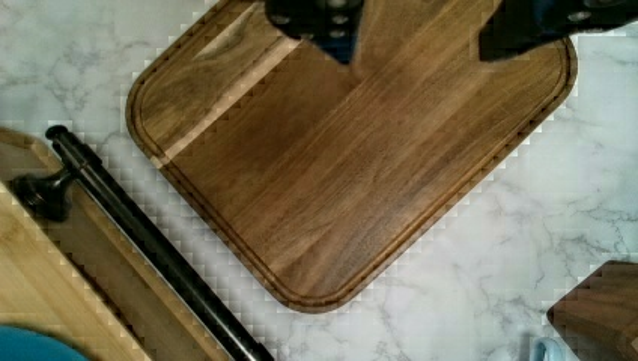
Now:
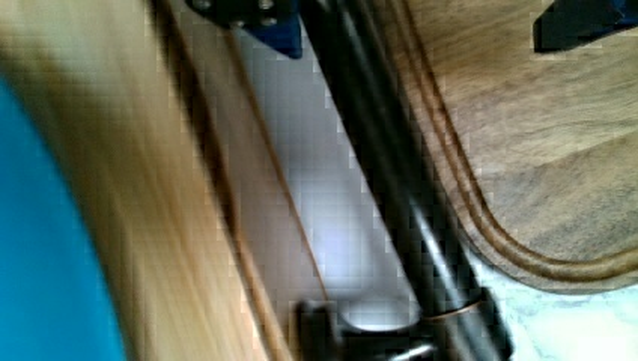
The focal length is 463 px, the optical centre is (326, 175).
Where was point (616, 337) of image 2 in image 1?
[368, 318]
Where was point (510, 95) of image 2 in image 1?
[274, 229]
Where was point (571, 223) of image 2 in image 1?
[321, 277]
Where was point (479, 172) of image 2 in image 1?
[273, 270]
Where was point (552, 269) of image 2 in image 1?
[323, 301]
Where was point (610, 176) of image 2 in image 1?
[329, 249]
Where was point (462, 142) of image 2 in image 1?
[261, 259]
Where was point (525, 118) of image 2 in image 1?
[284, 237]
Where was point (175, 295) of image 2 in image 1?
out of view
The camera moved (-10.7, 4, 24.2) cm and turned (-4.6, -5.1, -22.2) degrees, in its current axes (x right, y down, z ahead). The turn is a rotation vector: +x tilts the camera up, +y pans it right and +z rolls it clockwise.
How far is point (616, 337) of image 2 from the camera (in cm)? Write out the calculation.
Match in image 1: (368, 318)
Lens distortion: small
With the camera's turn undone = (368, 318) rotated by (4.6, 5.1, 22.2) degrees = (358, 293)
Shift in x = 358 - 616 = -258 px
Pixels from centre = 358 - 326 = 32 px
Depth = (focal length * move right - pixels from centre * move ahead) / shift = (463 * (-10.7) - 32 * 24.2) / (-258) = (-4954.1 - 774.4) / (-258) = -5728.5 / (-258) = 22.2 cm
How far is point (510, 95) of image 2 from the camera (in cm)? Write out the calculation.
Match in image 1: (274, 229)
Lens distortion: small
With the camera's turn undone = (274, 229) rotated by (4.6, 5.1, 22.2) degrees = (305, 177)
Shift in x = 305 - 510 = -205 px
Pixels from centre = 305 - 326 = -21 px
Depth = (focal length * move right - pixels from centre * move ahead) / shift = (463 * (-10.7) - (-21) * 24.2) / (-205) = (-4954.1 - (-508.2)) / (-205) = -4445.9 / (-205) = 21.7 cm
